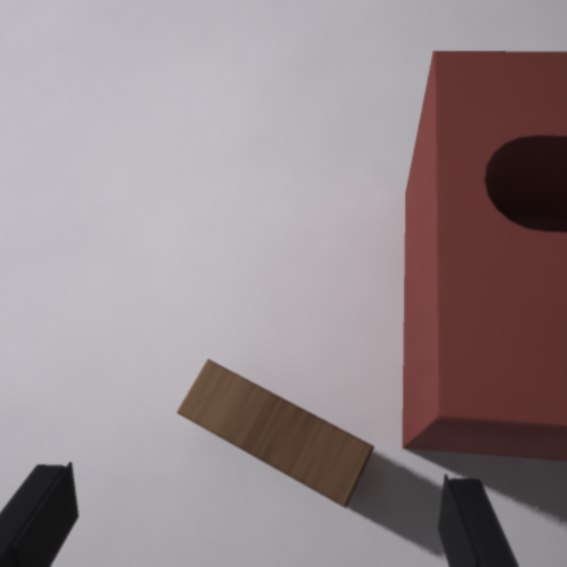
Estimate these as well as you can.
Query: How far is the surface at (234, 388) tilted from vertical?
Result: about 90°
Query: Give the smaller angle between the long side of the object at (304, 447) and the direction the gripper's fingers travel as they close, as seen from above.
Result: about 26°
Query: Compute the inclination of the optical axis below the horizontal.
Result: about 68°
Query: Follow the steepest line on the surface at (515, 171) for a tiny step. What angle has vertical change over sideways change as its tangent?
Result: about 90°
